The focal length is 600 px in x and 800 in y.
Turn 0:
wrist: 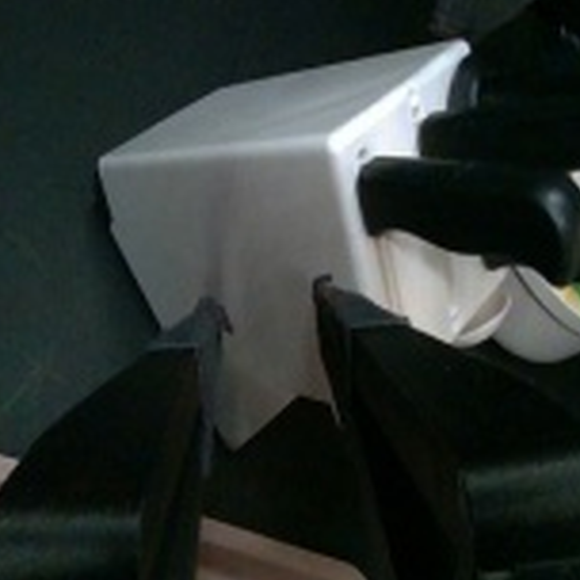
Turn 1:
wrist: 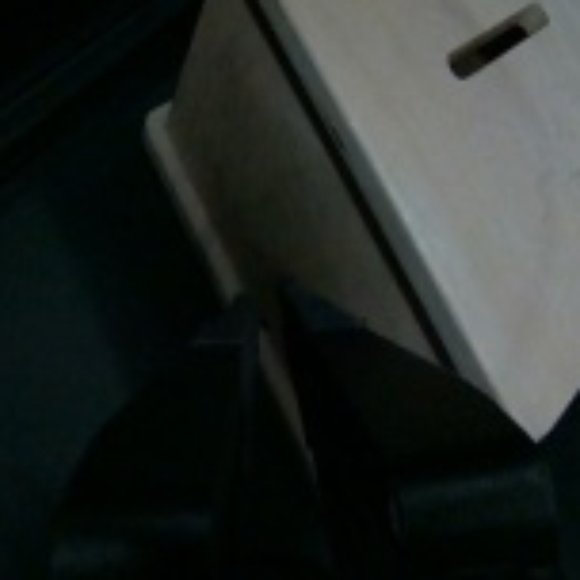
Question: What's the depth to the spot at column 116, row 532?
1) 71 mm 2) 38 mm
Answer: 1)

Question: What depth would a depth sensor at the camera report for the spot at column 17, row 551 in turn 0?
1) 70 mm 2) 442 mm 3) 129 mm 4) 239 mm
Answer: 1)

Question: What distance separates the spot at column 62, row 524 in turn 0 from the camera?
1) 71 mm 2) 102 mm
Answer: 1)

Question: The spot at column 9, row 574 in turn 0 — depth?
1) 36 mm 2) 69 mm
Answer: 2)

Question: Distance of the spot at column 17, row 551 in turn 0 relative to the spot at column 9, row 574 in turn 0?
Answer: 2 mm.

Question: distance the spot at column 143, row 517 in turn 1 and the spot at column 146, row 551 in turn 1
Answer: 3 mm.

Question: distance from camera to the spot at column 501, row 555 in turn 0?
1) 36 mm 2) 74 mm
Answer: 2)

